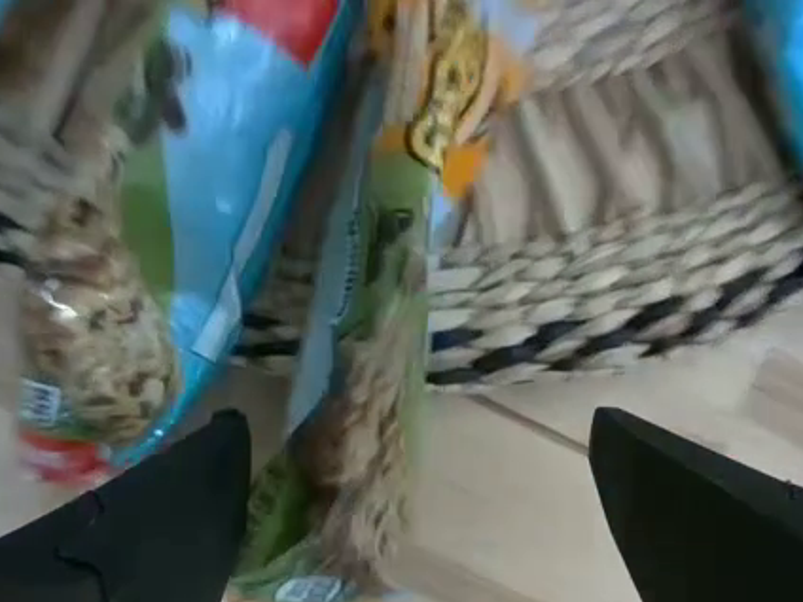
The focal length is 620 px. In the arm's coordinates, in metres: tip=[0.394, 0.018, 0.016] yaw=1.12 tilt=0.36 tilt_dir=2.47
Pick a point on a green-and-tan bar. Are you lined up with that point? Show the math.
Green-and-tan bar: at (343, 472)
Going straight down, the gripper lands at: (418, 421)
Gap right in the image ≈ -0.017 m
Gap up in the image ≈ -0.002 m
Image right, in the arm's axes = (cos(yaw), sin(yaw)) = (cos(1.12), sin(1.12)) = (0.436, 0.900)
Image up, in the arm's axes = (-sin(yaw), cos(yaw)) = (-0.900, 0.436)
Move = gap right * image right + gap up * image up = -0.017 * (0.436, 0.900) + (-0.002) * (-0.900, 0.436) = (-0.006, -0.016) m
Goal = tip + move = (0.394, 0.018) + (-0.006, -0.016) = (0.388, 0.002) m
Distance to move = sqrt((-0.006)^2 + (-0.016)^2) = 0.017 m
Lined up (within 0.02 m)? 0.017 < 0.02, so yes
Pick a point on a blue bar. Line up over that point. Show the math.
Blue bar: at (156, 226)
Going straight down, the gripper lands at: (418, 421)
Gap right in the image ≈ -0.048 m
Gap up in the image ≈ 0.038 m
Image right, in the arm's axes = (cos(yaw), sin(yaw)) = (cos(1.12), sin(1.12)) = (0.436, 0.900)
Image up, in the arm's axes = (-sin(yaw), cos(yaw)) = (-0.900, 0.436)
Move = gap right * image right + gap up * image up = -0.048 * (0.436, 0.900) + 0.038 * (-0.900, 0.436) = (-0.055, -0.027) m
Goal = tip + move = (0.394, 0.018) + (-0.055, -0.027) = (0.339, -0.009) m
Distance to move = sqrt((-0.055)^2 + (-0.027)^2) = 0.061 m
Lined up before moving (within 0.02 m)? 0.061 >= 0.02, so no
